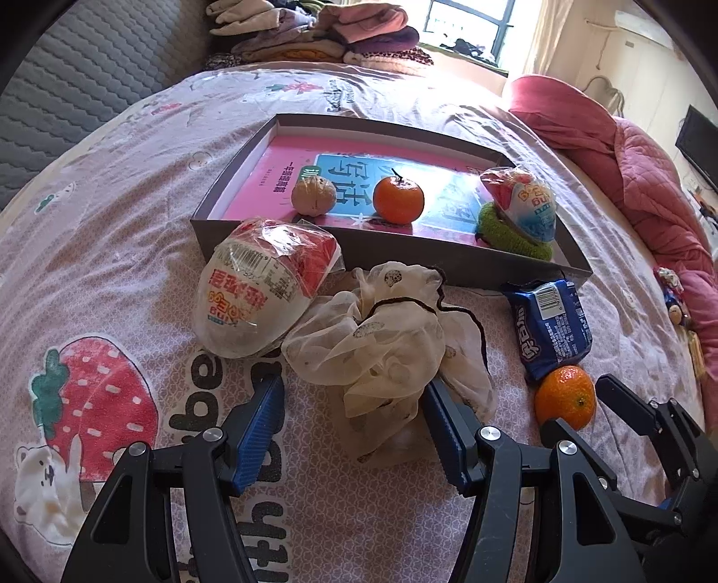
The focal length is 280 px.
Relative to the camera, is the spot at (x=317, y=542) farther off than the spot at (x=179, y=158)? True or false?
False
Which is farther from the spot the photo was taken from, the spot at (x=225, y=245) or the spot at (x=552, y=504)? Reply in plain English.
Looking at the spot at (x=225, y=245) and the spot at (x=552, y=504), the one further back is the spot at (x=225, y=245).
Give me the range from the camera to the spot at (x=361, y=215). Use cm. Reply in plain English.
Looking through the camera, the spot at (x=361, y=215) is about 20.3 centimeters away.
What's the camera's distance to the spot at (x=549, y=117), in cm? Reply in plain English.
The depth of the spot at (x=549, y=117) is 51.3 centimeters.
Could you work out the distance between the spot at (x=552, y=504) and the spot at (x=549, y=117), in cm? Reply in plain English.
The Euclidean distance from the spot at (x=552, y=504) to the spot at (x=549, y=117) measures 92.9 centimeters.
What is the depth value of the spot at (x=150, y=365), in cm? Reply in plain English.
Relative to the camera, the spot at (x=150, y=365) sits at a depth of 11.1 centimeters.
